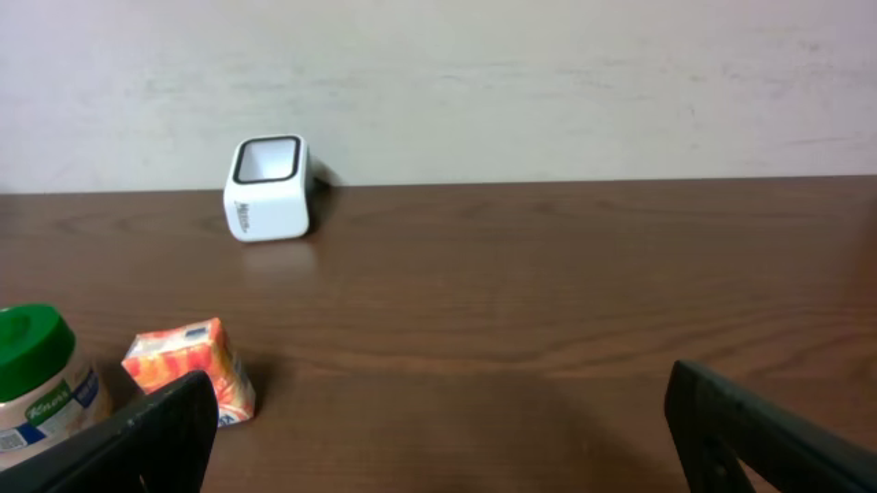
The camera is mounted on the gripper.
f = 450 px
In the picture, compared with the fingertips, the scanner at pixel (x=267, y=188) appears higher.
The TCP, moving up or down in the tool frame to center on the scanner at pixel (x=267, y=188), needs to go 0.068 meters down.
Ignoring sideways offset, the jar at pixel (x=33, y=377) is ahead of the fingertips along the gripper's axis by 0.122 meters.
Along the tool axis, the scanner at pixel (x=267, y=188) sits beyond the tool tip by 0.374 meters.
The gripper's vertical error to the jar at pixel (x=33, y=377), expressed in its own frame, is 0.101 meters down.
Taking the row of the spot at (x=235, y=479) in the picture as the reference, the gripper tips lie above it.
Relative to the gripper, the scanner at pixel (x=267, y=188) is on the left.
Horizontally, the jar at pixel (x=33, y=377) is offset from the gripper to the left.
